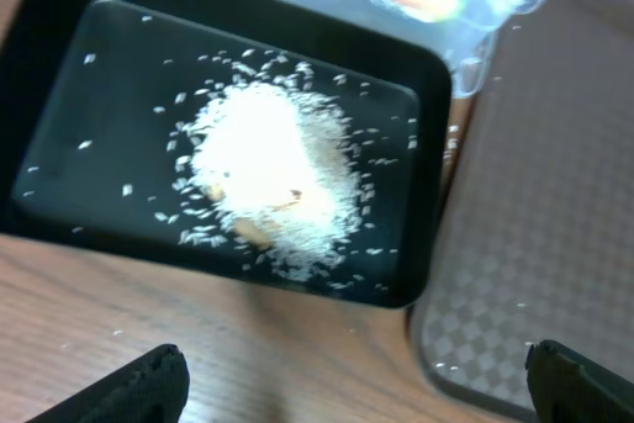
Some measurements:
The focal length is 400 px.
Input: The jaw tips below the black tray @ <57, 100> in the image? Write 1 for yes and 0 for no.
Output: 1
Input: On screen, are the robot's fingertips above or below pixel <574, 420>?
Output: above
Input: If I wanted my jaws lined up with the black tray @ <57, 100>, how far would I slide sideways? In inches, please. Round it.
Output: 8 to the left
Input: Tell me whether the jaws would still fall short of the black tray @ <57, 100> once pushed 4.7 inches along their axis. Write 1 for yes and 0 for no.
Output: 1
